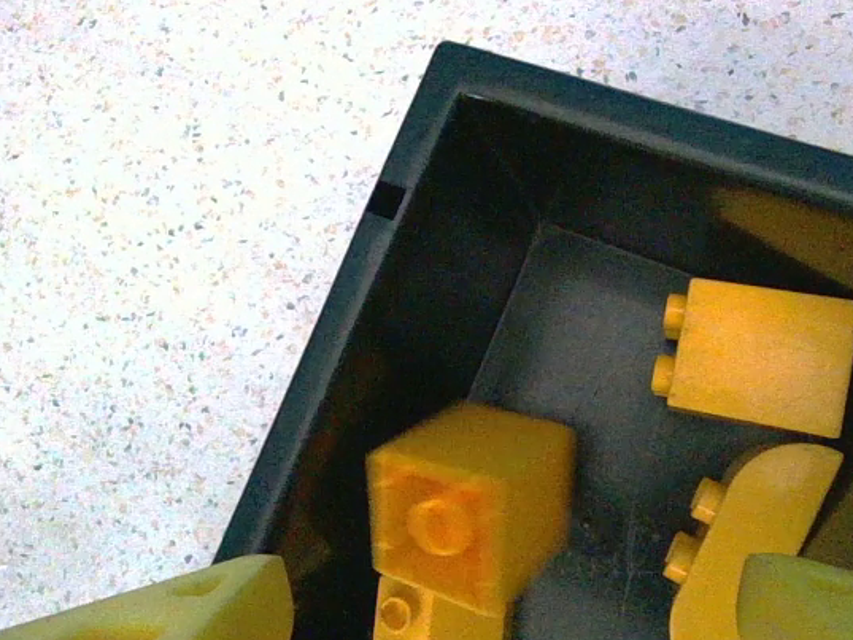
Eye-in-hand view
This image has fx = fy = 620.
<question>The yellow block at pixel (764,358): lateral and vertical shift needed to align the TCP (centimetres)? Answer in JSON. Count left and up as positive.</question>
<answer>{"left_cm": -5.8, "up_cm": 0.9}</answer>
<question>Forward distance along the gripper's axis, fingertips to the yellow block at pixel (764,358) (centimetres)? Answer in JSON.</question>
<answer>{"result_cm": 5.9}</answer>
